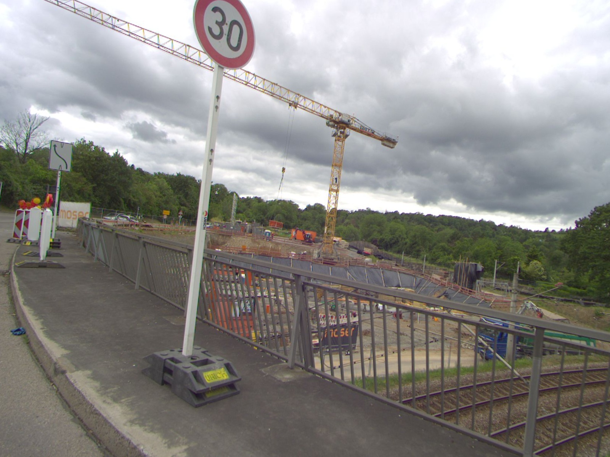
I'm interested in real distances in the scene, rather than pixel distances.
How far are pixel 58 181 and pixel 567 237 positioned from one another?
9043cm

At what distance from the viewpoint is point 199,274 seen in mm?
5370

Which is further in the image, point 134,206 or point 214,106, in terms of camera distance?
point 134,206

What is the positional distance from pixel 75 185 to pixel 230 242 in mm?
26461

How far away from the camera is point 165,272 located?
6574mm

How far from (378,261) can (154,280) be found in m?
72.7

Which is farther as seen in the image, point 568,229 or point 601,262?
point 568,229

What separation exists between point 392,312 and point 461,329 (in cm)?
920

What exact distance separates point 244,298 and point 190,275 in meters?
20.9

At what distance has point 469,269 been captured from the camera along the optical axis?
200 feet

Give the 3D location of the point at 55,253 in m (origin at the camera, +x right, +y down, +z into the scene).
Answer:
(-6.75, 0.65, 10.69)

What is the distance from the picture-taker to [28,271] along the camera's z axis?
7.59 m

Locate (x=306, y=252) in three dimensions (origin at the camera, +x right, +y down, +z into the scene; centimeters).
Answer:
(38, 479, 7798)

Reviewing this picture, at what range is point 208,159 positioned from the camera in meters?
3.26

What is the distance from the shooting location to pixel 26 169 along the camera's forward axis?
2017 inches

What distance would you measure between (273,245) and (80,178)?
110ft

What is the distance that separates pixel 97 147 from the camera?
6552 centimetres

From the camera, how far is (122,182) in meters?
64.7

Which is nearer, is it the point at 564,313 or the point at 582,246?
the point at 564,313

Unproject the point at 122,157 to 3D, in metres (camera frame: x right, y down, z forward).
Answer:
(-30.55, -11.35, 65.78)

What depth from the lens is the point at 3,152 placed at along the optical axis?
45.1 meters

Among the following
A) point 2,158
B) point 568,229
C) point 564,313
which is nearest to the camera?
point 2,158

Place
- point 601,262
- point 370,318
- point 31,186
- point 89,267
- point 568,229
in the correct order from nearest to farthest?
point 89,267
point 370,318
point 31,186
point 601,262
point 568,229
